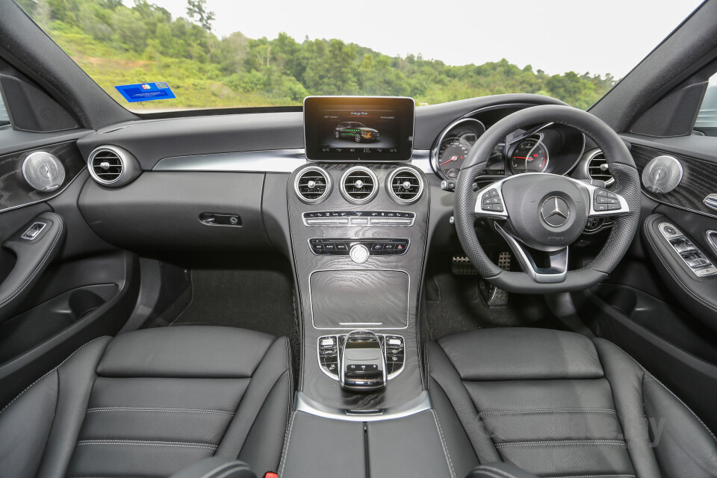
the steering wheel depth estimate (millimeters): 827
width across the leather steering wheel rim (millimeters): 352
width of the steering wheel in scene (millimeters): 346
